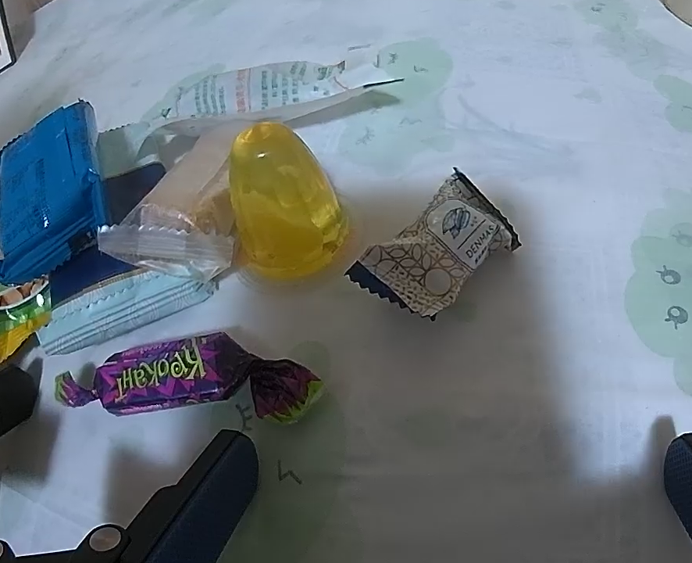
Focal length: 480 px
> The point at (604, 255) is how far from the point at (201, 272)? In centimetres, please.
12.3 centimetres
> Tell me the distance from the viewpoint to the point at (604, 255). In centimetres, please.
13.2 centimetres
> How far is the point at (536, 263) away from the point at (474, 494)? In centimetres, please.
7.1 centimetres
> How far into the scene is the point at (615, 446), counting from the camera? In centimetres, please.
9.8 centimetres
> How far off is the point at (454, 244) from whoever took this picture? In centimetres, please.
12.6 centimetres
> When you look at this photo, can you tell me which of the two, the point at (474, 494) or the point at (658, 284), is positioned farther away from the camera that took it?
the point at (658, 284)
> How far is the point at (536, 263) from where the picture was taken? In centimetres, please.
13.5 centimetres
